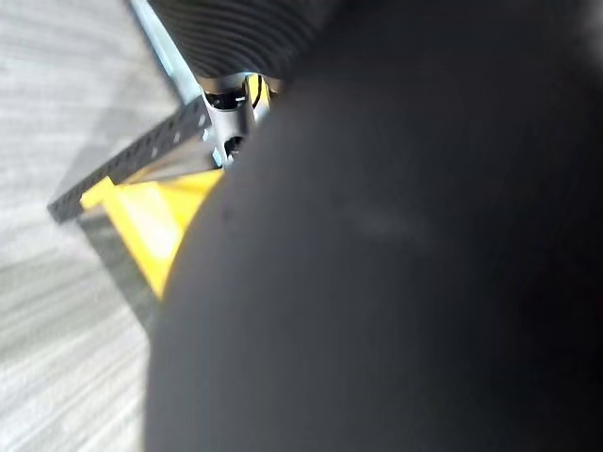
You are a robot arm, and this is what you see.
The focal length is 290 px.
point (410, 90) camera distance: 5.1 cm
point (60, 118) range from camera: 52.6 cm
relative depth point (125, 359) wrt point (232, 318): 46.4 cm
